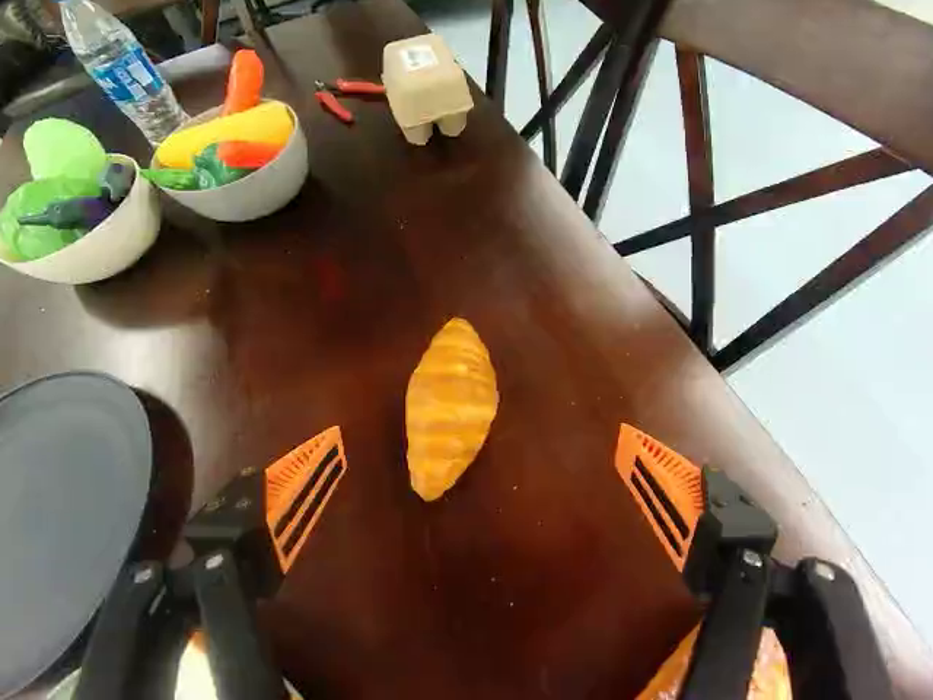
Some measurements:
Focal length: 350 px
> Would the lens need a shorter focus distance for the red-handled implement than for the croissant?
No
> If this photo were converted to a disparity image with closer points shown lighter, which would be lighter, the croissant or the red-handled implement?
The croissant
